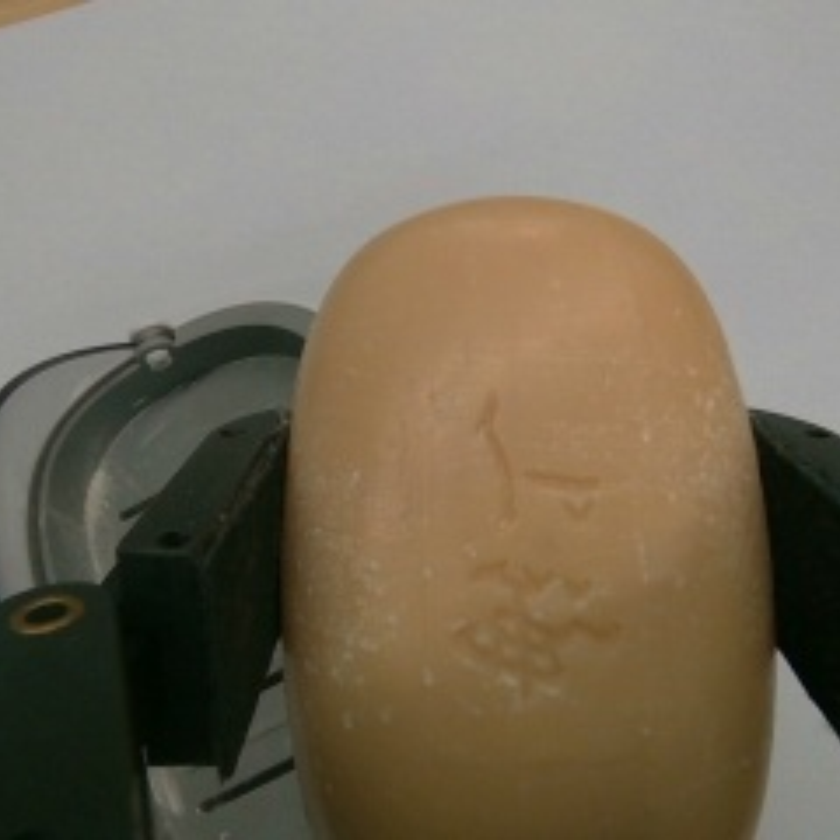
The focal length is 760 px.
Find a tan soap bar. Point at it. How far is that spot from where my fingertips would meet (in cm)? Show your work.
Where the fingertips would meet: pixel (503, 463), depth ≈ 11.2 cm
Tan soap bar: pixel (530, 631), depth ≈ 6.8 cm
Forward = object depth - fingertip depth = 6.8 - 11.2 = -4.4 cm
Right of the fingertips ≈ -0.2 cm
Down from the fingertips ≈ 1.3 cm
Straight-line distance = √(forward² + right² + down²) = √((-4.4)² + (-0.2)² + 1.3²) = 4.6 cm
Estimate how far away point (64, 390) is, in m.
0.164
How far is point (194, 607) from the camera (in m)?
0.065
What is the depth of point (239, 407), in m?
0.177
